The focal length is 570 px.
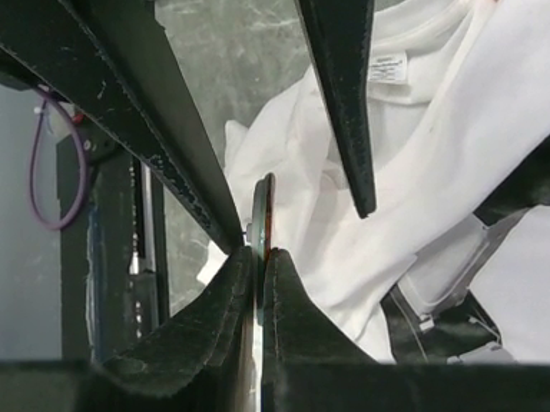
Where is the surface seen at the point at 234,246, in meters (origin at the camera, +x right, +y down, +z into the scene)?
(-0.011, 0.011, 0.152)

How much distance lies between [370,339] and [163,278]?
0.21m

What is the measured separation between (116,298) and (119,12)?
1.392 feet

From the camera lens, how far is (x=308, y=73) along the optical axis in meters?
0.36

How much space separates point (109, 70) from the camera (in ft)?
0.36

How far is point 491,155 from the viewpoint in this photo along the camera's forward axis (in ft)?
0.96

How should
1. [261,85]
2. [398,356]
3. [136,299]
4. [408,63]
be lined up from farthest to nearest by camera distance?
[136,299], [261,85], [408,63], [398,356]

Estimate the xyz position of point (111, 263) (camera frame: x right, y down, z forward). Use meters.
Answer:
(-0.152, 0.054, 0.525)

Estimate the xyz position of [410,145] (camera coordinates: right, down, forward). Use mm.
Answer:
(80, -36, 332)

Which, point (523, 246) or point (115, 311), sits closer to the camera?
point (523, 246)

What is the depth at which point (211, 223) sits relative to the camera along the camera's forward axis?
145 mm

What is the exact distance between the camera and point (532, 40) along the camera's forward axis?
0.959 ft

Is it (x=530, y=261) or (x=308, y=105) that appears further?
(x=308, y=105)

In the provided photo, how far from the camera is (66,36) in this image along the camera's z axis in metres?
0.10

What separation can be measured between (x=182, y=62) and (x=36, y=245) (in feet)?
0.88

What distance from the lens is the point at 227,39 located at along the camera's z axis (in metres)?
0.47

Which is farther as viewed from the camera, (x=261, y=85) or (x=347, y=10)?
(x=261, y=85)

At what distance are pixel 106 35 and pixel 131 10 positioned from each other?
26 mm

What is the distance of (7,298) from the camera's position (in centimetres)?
63.7

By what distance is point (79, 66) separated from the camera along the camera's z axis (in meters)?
0.11

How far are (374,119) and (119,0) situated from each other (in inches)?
10.33

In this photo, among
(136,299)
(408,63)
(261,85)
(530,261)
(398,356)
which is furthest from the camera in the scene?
(136,299)

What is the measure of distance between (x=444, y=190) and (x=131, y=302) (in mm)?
304
